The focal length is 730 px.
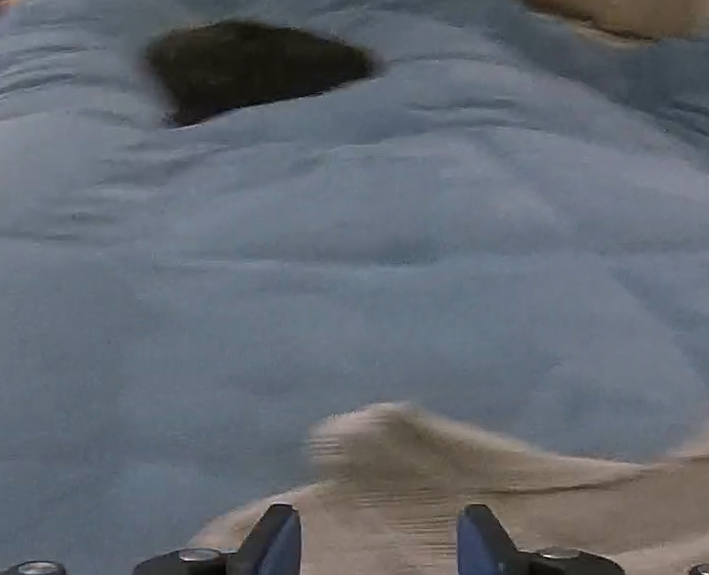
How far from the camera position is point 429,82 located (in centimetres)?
91.2

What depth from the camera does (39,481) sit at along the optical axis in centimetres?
26.2

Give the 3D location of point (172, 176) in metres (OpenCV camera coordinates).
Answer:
(-0.156, -0.096, 0.608)

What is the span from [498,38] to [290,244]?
1.008 metres

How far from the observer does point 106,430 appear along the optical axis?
301mm

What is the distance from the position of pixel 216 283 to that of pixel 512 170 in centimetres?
33.5

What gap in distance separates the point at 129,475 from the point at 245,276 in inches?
7.37

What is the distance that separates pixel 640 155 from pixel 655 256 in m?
0.277

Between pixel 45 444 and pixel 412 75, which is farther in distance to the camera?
pixel 412 75

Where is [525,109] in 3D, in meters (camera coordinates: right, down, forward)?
(0.201, -0.215, 0.838)

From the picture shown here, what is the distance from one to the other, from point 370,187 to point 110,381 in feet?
1.090

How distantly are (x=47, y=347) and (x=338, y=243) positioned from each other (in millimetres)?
224

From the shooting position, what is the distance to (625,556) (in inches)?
10.11

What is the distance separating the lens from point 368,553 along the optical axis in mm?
257

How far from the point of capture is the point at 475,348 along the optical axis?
1.269 ft

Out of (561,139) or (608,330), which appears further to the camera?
(561,139)

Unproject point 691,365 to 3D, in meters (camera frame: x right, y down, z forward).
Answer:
(0.190, 0.042, 0.381)

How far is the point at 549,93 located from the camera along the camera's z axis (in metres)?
0.915

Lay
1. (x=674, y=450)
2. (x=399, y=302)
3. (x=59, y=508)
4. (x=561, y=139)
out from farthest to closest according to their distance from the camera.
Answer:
1. (x=561, y=139)
2. (x=399, y=302)
3. (x=674, y=450)
4. (x=59, y=508)

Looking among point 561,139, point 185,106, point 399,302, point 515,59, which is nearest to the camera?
point 399,302

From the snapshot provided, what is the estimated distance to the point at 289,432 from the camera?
12.34 inches

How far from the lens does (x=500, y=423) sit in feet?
1.078
